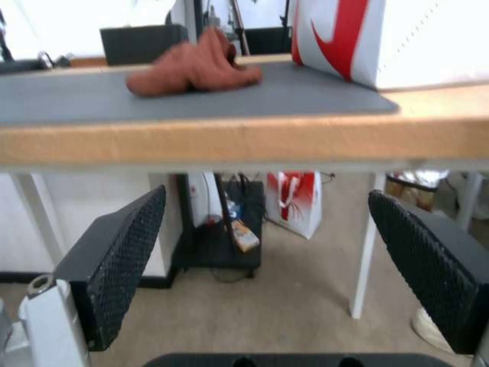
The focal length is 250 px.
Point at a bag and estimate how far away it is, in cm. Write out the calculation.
Pixel: (293, 200)
Endpoints: (265, 205), (321, 205)
Size in pixels = 321 − 265 = 56 px
Real size ≈ 33.5 cm
Depth = focal length × real size / size in pixels = 250 × 33.5 / 56 = 149.6 cm
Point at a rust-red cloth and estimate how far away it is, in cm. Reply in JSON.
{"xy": [204, 65], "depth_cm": 27.8}
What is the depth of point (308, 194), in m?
1.352
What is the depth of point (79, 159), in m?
0.206
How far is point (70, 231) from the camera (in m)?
1.135
